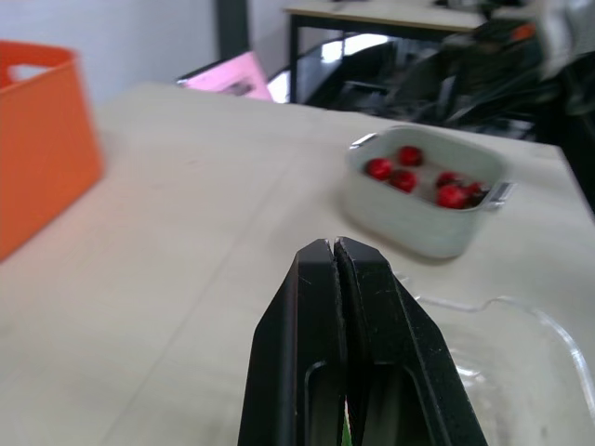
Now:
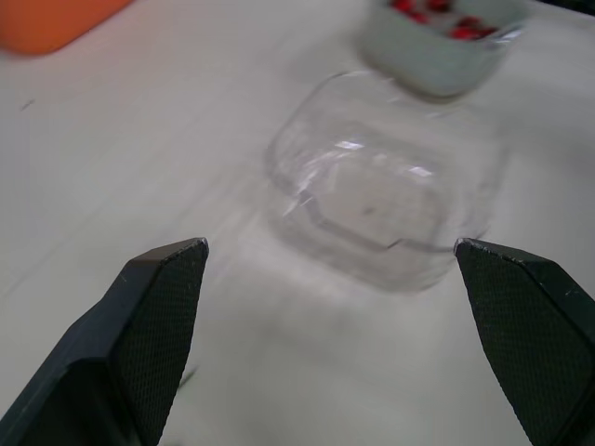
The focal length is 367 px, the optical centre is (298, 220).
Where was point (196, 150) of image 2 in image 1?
[180, 382]
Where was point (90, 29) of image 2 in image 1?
[42, 224]
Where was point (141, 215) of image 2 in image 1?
out of view
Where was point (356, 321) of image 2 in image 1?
out of view
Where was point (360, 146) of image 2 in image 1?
hidden
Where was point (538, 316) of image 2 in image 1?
on the gripper
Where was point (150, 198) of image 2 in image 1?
out of view
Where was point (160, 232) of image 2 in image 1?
out of view
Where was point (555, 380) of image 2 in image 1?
on the gripper
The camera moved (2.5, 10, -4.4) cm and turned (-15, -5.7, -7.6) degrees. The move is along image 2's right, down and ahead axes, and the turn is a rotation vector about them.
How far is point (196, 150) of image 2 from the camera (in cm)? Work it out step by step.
Same point in image 1: (180, 382)
Lens distortion: small
Without the rotation = (180, 382) rotated by (15, 5.7, 7.6) degrees = (214, 262)
Parallax in y = 262 - 150 = 112 px
Pixels from centre = 262 - 220 = 42 px
Depth = (focal length * move down - pixels from centre * move ahead) / parallax = (367 * 10 - 42 * (-4.4)) / 112 = (3670 - (-184.8)) / 112 = 3854.8 / 112 = 34.4 cm
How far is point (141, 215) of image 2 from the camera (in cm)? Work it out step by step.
Same point in image 1: out of view, so can't triangulate
Depth by eye ≈ 29.2 cm
